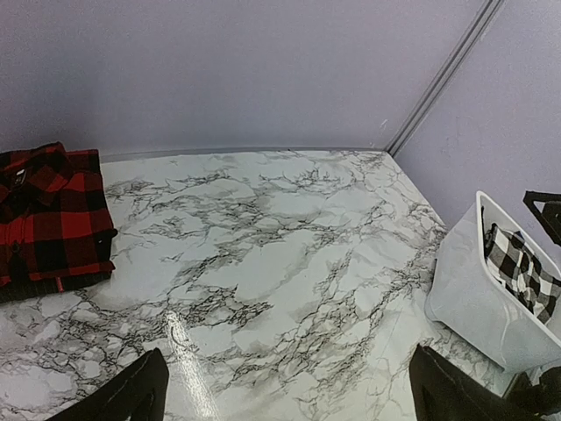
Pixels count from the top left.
[request] how much deeper in the frame is pixel [225, 320] than pixel [42, 236]
Report lengths in metres. Reply in plain English.
[reply] The front-to-back separation from pixel [42, 236] back to pixel [225, 320] is 0.103 meters.
[request] What is the distance between the camera and pixel [80, 148]? Report lengths in metres. Reply in plain English.
[reply] Pixel [80, 148] sits 0.426 meters from the camera.
[request] What's the distance from my viewpoint to pixel [288, 175]? Report lengths in metres. Reply in plain English.
[reply] In this image, the depth of pixel [288, 175] is roughly 0.602 meters.
[request] What's the distance between pixel [358, 308] and pixel [113, 215]? Report lengths in metres. Reply in plain English.
[reply] The segment joining pixel [358, 308] and pixel [113, 215] has a length of 0.410 meters.
[request] Give an estimate of the distance between pixel [288, 175] and pixel [225, 320]. Report lengths in metres. Reply in plain English.
[reply] Straight-line distance, pixel [288, 175] to pixel [225, 320]: 0.333 meters.
[request] How far away does pixel [358, 308] sit from the point where this was shot? Report lengths in metres. Reply in plain English.
[reply] The z-distance from the camera to pixel [358, 308] is 0.452 meters.
[request] What's the distance to pixel [273, 23] from the camera position? Report lengths in metres. Reply in plain English.
[reply] The distance from the camera to pixel [273, 23] is 0.418 meters.
[request] I'm checking: pixel [113, 215] further than 0.8 meters from the camera?
[reply] no
